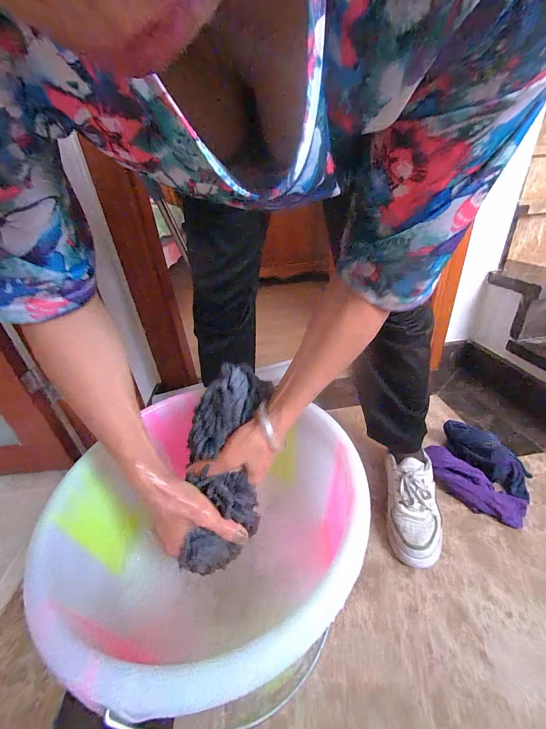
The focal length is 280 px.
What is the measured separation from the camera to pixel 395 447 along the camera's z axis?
59.3 cm

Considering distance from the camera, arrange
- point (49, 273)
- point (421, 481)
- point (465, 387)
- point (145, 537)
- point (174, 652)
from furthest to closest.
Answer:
point (465, 387)
point (421, 481)
point (145, 537)
point (174, 652)
point (49, 273)

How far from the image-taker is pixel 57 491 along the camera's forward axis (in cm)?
31.3

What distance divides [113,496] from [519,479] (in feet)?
2.479

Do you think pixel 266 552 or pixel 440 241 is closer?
pixel 440 241

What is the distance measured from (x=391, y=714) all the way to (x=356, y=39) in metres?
0.648

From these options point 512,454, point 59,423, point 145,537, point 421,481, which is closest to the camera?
point 145,537

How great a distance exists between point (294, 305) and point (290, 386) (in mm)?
1155

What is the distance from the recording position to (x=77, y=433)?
724 mm

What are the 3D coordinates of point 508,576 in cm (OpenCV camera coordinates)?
(39.5, 35.5, 47.8)

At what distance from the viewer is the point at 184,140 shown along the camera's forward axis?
16.7cm

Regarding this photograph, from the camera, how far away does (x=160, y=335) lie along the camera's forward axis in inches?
30.65

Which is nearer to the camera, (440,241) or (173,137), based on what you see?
(173,137)

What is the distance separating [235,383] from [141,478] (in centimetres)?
14.6

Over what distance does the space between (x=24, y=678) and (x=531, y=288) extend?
1.254m

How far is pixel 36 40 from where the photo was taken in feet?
0.415

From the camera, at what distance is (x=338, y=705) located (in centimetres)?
37.1

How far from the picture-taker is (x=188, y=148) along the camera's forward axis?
17.3cm

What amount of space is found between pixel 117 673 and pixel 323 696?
1.124 ft

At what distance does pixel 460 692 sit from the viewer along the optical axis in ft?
1.225

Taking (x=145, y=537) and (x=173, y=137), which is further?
(x=145, y=537)

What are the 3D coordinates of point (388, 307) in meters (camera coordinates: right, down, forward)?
(0.113, -0.056, 0.279)

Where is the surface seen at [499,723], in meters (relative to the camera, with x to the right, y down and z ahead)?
(0.279, 0.442, 0.350)
